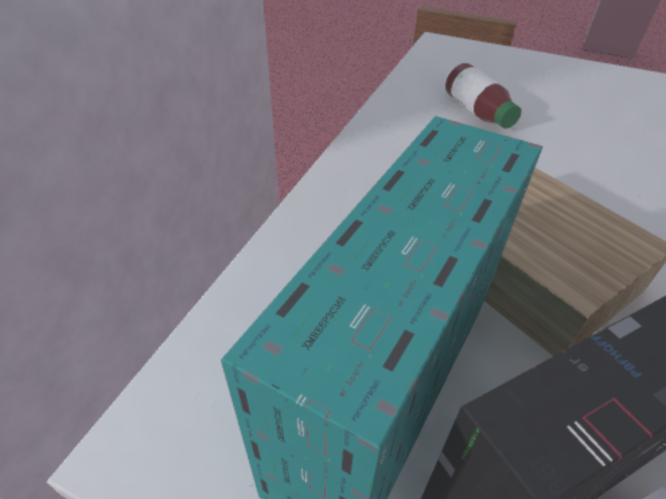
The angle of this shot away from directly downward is 46 deg.
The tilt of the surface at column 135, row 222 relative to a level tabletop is 90 deg.
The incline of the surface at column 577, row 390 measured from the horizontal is 0 deg.
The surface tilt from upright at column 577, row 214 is 90 deg.
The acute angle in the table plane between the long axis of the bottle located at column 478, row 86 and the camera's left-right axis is 66 deg.
